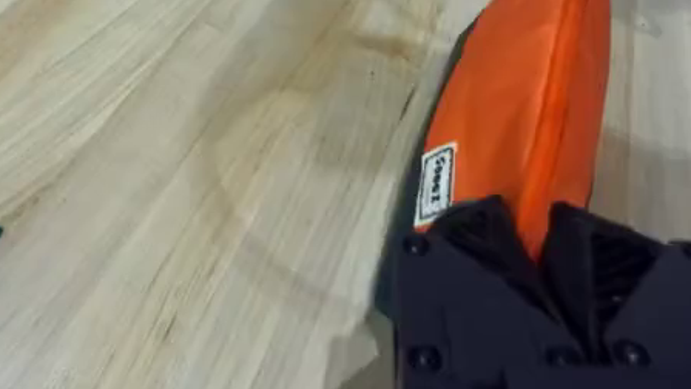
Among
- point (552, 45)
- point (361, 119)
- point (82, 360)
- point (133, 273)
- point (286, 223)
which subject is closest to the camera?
point (552, 45)

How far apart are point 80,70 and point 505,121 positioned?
0.746ft

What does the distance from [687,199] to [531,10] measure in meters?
0.170

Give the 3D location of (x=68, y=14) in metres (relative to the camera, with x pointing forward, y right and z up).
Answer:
(0.328, -0.158, 0.103)

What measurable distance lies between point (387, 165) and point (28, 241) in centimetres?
16.8

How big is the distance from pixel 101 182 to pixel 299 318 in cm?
11.4

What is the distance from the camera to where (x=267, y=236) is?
266 mm

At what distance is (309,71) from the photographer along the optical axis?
0.328 meters

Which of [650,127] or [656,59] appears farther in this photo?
[656,59]

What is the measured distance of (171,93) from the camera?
0.306 m

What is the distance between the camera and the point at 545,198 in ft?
0.603

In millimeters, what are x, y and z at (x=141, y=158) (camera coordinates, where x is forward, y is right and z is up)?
(281, -99, 18)

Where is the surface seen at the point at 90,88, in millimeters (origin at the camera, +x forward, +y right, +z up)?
(300, -132, 55)

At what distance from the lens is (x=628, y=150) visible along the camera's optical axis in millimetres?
329

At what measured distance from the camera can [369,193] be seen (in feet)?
0.941

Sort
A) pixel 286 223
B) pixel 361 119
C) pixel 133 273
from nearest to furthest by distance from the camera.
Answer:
pixel 133 273
pixel 286 223
pixel 361 119

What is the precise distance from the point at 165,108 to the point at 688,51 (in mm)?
364

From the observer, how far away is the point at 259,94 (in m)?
0.313

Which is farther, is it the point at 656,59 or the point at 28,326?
the point at 656,59

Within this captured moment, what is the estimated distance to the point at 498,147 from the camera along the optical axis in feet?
0.656

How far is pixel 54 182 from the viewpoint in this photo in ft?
0.877

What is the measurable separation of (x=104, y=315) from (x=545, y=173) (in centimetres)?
18.1

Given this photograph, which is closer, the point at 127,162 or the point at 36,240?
the point at 36,240
